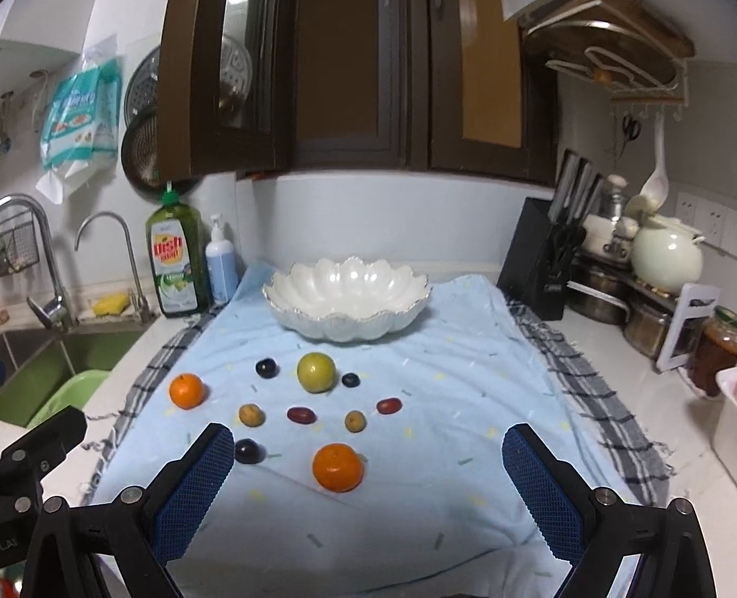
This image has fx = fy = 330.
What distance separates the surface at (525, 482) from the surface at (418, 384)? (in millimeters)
Straight line: 318 mm.
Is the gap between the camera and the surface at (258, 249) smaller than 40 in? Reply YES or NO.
YES
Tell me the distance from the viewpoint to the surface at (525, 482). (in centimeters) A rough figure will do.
Roughly 8 cm from the viewpoint.
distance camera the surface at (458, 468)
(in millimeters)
The camera is 273 mm from the surface at (458, 468).
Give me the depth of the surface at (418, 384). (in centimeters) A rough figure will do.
Maybe 40 cm.
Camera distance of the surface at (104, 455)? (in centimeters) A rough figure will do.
Looks like 25 cm.
